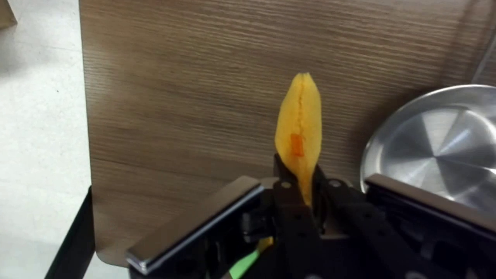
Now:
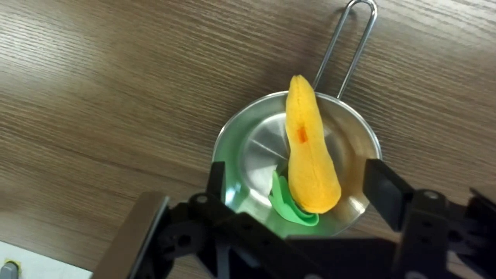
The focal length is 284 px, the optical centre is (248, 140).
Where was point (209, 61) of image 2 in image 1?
[345, 74]
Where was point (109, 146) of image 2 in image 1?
[240, 171]
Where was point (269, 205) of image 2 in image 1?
hidden
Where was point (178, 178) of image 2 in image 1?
hidden
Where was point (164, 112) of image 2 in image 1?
hidden
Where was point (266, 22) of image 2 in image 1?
[409, 27]
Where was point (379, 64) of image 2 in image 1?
out of view
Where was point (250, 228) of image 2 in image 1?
on the gripper
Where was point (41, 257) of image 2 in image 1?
out of view
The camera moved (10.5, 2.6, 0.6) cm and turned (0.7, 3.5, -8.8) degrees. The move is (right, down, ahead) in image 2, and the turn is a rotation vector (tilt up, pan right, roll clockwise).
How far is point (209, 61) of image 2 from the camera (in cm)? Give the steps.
Same point in image 1: (345, 74)
Lens distortion: small
With the camera's turn undone = (345, 74) rotated by (-0.7, -3.5, 8.8) degrees = (334, 93)
Disparity in x = 334 − 209 = 125 px
Pixels from centre = 334 − 248 = 86 px
Depth = (focal length × move right − pixels from centre × move ahead) / disparity = (284 × 10.5 − 86 × 0.6) / 125 = (2982 − 51.6) / 125 = 2930.4 / 125 = 23.4 cm
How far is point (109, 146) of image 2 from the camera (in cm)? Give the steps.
Same point in image 1: (240, 171)
Lens distortion: small
With the camera's turn undone = (240, 171) rotated by (-0.7, -3.5, 8.8) degrees = (218, 172)
Disparity in x = 218 − 109 = 109 px
Pixels from centre = 218 − 248 = -30 px
Depth = (focal length × move right − pixels from centre × move ahead) / disparity = (284 × 10.5 − (-30) × 0.6) / 109 = (2982 − (-18)) / 109 = 3000 / 109 = 27.5 cm
